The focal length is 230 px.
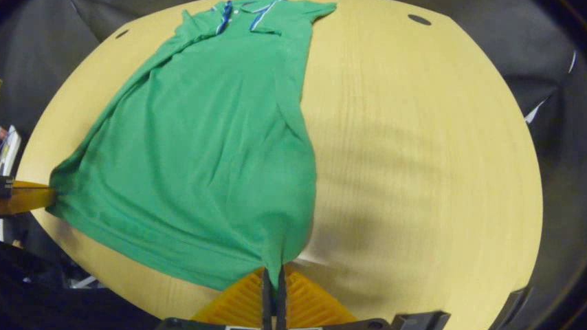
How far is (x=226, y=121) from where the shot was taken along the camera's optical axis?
7.93 inches

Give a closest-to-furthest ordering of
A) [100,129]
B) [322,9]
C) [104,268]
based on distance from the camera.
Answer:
[104,268]
[100,129]
[322,9]

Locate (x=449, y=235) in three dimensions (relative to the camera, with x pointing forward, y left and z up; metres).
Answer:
(0.143, -0.135, -0.065)

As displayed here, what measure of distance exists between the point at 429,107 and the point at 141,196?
311mm

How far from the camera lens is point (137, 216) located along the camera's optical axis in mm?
159

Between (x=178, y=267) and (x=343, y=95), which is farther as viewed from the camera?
(x=343, y=95)

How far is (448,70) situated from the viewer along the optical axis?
0.23 metres

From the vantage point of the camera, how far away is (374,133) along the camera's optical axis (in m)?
0.19

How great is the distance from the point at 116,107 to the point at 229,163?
0.670ft

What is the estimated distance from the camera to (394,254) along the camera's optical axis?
0.14 meters

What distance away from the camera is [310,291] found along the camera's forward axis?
0.10 metres

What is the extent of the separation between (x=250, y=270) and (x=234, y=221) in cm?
4.4

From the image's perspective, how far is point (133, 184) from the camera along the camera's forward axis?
0.17 meters

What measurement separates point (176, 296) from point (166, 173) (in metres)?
0.13

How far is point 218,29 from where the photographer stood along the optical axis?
27.8cm

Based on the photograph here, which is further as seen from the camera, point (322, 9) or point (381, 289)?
point (322, 9)

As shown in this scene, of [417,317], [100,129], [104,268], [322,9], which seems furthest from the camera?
[322,9]

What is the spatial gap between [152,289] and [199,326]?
130mm

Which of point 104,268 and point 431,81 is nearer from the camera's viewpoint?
point 104,268

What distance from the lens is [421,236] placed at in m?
0.15

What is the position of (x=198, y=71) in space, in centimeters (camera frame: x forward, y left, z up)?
(24.2, 11.9, 13.9)

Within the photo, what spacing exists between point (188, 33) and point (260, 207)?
364 mm

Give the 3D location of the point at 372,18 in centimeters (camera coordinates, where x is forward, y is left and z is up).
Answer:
(29.8, -15.1, 30.2)
